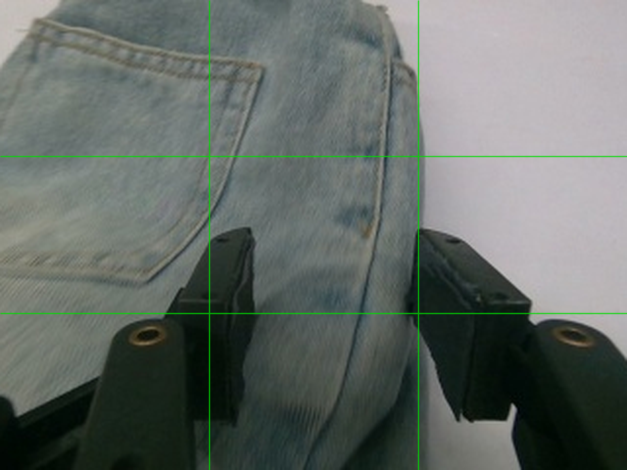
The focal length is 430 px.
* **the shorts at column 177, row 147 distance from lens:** 191 millimetres.
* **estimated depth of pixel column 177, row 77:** 212 millimetres.
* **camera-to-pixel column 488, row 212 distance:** 169 millimetres.
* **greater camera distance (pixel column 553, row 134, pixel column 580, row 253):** Pixel column 553, row 134.
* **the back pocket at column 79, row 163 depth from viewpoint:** 191 millimetres.
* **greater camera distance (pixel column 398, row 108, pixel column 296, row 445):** Pixel column 398, row 108.
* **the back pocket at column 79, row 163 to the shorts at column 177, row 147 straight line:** 46 millimetres.
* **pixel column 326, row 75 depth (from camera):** 195 millimetres.
